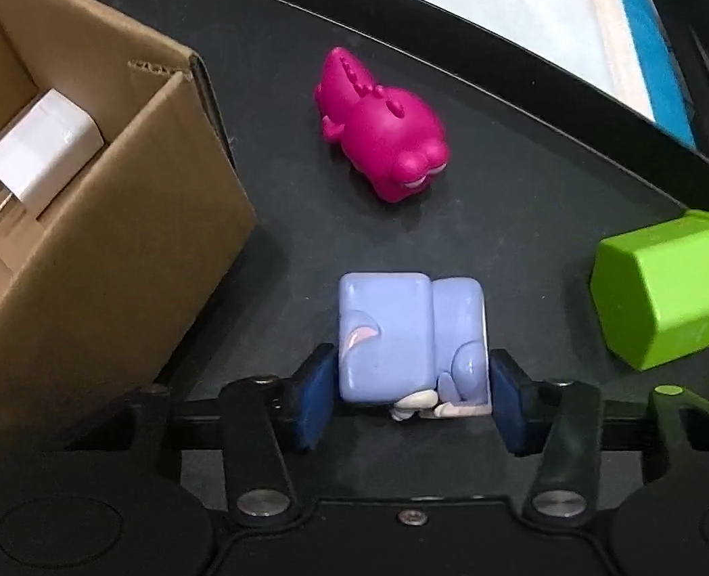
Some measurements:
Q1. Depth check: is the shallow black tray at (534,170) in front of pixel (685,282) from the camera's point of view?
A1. No

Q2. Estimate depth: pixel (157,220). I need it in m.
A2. The camera is 0.119 meters from pixel (157,220).

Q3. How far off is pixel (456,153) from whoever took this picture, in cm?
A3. Roughly 20.8 centimeters from the viewpoint.

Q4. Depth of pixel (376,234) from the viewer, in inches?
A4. Approximately 7.8 inches.

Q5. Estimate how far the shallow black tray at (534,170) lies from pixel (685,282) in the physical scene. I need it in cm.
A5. Straight line: 8.6 centimeters.

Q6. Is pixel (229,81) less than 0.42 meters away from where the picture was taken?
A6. Yes

